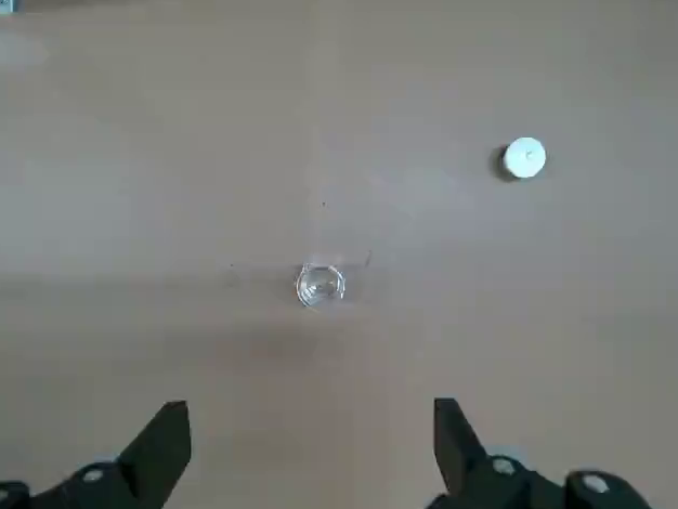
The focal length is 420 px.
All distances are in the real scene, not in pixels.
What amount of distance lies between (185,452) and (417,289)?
1.587ft

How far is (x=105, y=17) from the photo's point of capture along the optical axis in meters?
0.59

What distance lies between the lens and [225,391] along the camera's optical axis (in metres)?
0.61

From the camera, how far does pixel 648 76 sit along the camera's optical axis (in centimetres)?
56.4

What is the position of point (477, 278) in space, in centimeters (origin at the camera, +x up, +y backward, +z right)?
(-3.4, -58.7, 19.3)

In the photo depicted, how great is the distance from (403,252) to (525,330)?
20.5cm

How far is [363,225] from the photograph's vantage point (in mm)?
589

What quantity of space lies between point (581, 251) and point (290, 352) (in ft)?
1.42

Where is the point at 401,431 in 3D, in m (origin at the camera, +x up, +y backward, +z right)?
(-0.256, -0.603, 0.090)

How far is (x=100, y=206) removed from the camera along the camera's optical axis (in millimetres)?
599

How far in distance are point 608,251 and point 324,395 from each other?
44.7 centimetres

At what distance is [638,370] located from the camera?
0.58 metres

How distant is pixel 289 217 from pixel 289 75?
0.20m

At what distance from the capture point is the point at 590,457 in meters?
0.59

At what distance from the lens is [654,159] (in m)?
0.57

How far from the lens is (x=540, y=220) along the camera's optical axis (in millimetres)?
580

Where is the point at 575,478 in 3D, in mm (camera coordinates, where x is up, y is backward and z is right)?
(-51, -94, 54)

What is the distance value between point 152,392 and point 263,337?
7.35 inches
